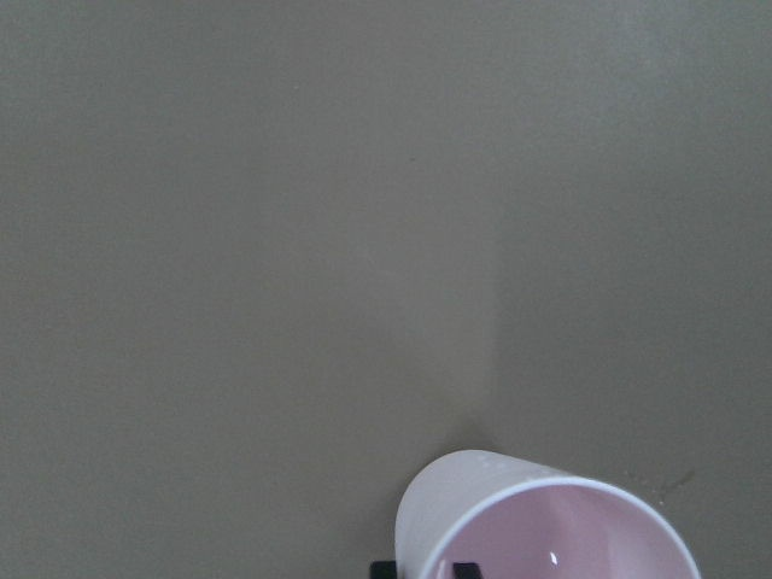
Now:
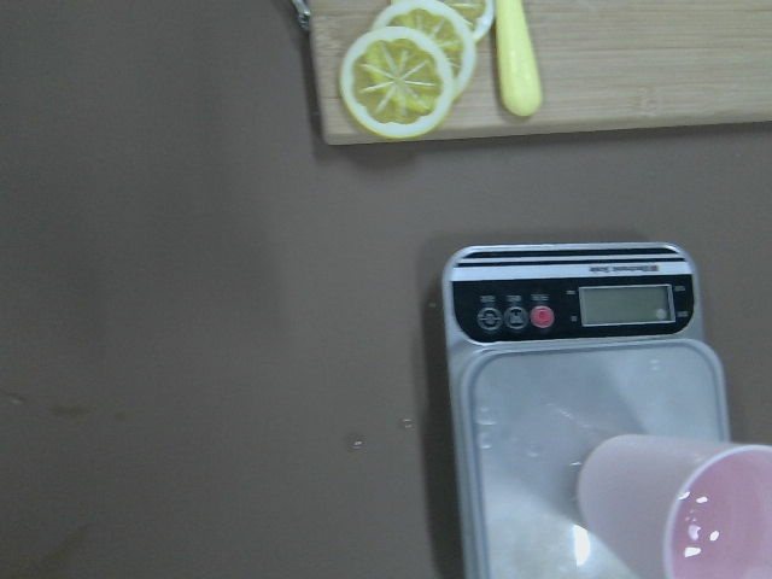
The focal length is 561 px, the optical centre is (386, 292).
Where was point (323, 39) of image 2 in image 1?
out of view
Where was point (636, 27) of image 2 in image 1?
out of view
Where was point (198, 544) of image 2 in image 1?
out of view
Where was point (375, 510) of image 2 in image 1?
out of view
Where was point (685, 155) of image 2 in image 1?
out of view
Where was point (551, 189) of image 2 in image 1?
out of view
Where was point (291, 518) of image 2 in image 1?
out of view
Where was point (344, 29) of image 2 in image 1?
out of view
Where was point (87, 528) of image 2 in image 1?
out of view
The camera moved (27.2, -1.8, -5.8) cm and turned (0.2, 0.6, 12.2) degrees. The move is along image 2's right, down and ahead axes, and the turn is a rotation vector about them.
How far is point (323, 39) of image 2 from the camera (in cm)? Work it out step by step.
Same point in image 1: out of view, so can't triangulate
Depth by eye ≈ 34.6 cm
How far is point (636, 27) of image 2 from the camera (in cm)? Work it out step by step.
Same point in image 1: out of view, so can't triangulate
Depth by eye ≈ 35.1 cm
